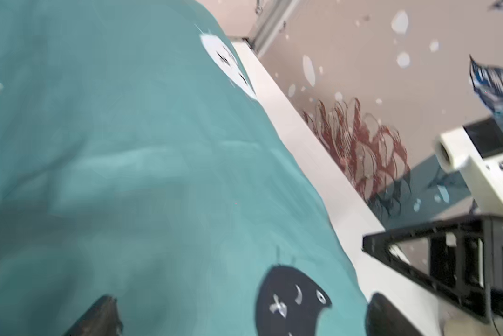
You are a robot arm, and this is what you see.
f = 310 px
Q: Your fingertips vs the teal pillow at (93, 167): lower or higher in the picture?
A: lower
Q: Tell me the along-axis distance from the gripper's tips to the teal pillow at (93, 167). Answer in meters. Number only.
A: 0.088
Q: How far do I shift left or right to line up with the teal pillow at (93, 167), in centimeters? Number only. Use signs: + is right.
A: -8.3
